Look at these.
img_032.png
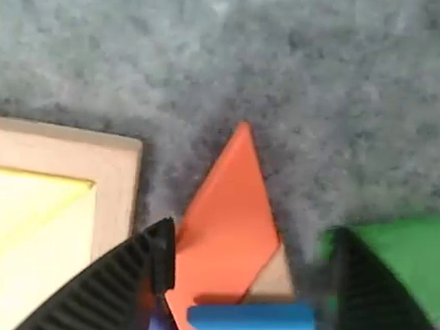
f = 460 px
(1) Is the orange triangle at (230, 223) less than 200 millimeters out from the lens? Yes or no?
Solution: Yes
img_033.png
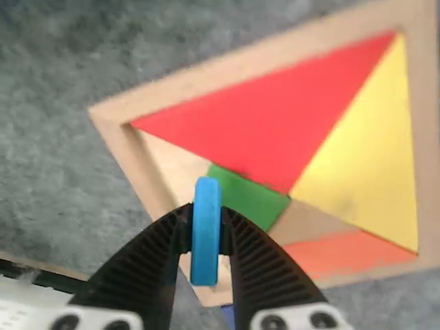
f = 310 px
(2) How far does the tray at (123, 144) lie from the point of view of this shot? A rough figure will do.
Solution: 128 millimeters
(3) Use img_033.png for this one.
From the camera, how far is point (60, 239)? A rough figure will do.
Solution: 168 millimeters
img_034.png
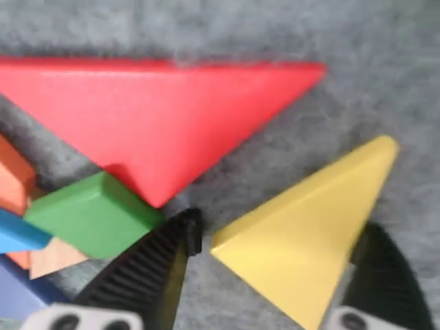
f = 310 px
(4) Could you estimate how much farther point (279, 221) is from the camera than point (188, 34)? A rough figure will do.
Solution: 26 millimeters
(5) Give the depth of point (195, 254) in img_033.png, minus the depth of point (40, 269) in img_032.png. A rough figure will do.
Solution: -22 millimeters
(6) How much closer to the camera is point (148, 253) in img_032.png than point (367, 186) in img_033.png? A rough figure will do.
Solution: 27 millimeters
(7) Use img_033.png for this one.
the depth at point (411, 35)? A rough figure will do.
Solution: 110 millimeters
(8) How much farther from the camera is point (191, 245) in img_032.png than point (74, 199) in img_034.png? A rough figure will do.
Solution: 22 millimeters
